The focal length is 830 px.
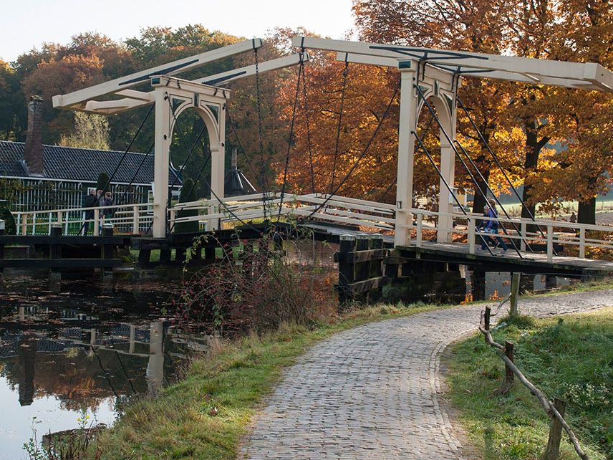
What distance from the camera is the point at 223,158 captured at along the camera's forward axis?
67.0 ft

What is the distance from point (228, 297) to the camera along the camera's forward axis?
13499 millimetres

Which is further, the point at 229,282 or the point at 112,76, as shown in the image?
the point at 112,76

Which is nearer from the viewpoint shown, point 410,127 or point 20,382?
point 20,382

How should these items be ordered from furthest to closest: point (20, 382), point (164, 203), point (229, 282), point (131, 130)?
point (131, 130) > point (164, 203) > point (229, 282) > point (20, 382)

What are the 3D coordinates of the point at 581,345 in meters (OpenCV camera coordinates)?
(3.00, 1.26, 9.56)

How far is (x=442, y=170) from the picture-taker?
18.9m

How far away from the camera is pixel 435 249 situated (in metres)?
17.0

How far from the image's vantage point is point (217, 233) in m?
18.1

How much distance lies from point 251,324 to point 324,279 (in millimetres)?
2618

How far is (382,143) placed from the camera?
2404 cm

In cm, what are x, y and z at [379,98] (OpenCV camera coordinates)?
(204, -369, 2382)

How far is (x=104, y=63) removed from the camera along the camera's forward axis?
53849 millimetres

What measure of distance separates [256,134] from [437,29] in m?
20.4

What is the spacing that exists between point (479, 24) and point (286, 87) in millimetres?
13438

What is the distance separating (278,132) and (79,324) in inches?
980

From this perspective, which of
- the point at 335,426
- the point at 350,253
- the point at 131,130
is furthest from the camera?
the point at 131,130

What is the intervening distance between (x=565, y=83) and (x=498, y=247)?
364cm

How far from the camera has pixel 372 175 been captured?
24262 mm

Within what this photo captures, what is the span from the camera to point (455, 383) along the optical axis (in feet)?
27.3

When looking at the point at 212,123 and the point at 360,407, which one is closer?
the point at 360,407

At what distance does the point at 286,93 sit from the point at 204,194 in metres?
6.85

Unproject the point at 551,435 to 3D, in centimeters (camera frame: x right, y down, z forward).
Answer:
(164, 139, 585)
